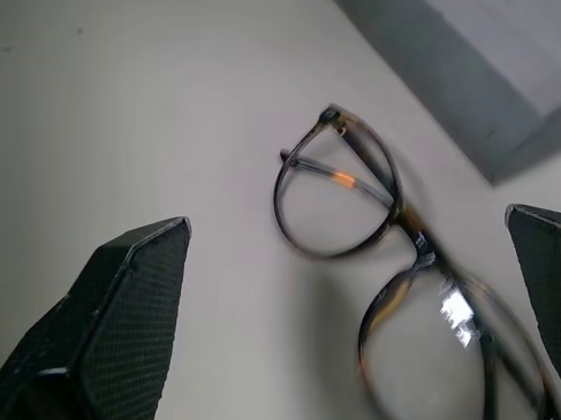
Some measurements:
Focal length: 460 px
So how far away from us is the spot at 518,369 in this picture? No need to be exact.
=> 122 mm
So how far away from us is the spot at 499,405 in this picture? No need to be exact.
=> 118 mm
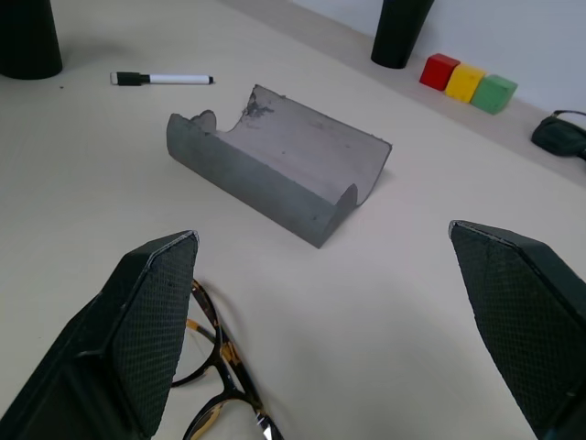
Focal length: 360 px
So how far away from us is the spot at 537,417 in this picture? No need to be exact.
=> 67 mm
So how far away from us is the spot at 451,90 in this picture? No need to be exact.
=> 494 mm
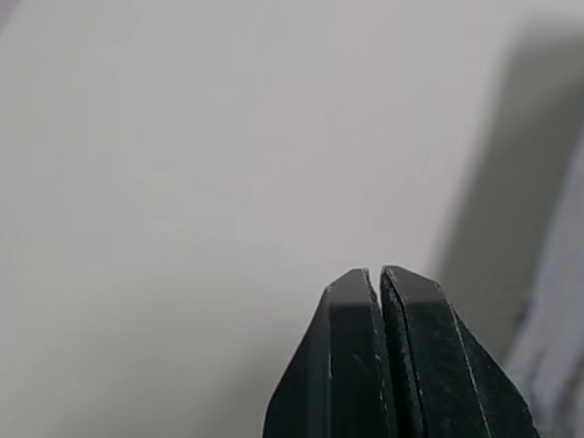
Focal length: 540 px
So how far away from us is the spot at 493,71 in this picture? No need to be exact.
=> 167 mm
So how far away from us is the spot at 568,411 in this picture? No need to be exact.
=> 123 mm
